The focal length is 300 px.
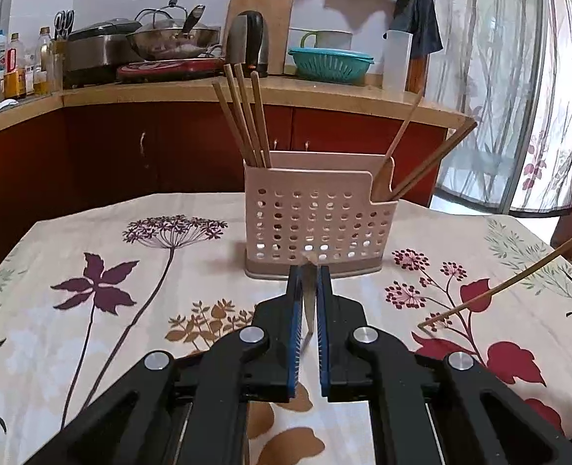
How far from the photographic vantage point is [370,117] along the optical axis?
0.630 meters

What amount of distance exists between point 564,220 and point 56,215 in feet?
8.707

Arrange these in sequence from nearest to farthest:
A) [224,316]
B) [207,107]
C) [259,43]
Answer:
[224,316] → [207,107] → [259,43]

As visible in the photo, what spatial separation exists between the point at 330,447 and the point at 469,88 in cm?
154.3

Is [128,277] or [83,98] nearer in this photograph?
[128,277]

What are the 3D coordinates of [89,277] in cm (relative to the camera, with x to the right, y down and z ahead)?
(-26.3, 6.6, 34.3)

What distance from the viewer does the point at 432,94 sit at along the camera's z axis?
3.977 ft

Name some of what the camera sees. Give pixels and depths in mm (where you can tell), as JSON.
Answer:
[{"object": "wooden chopstick", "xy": [307, 306]}, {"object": "floral cloth", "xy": [112, 302], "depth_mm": 314}, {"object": "pink perforated utensil holder", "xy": [318, 218], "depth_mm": 338}]

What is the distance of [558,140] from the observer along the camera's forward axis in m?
1.131

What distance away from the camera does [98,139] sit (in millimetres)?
737

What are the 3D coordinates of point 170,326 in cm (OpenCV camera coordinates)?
(-12.4, 10.2, 29.9)

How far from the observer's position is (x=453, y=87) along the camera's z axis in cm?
117.2

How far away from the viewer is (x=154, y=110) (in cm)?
67.8

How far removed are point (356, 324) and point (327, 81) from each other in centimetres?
96.2

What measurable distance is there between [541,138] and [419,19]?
99.2 centimetres

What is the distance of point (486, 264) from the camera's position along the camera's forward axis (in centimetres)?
41.0

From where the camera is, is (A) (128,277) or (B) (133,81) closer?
(A) (128,277)

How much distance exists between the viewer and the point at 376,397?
0.057m
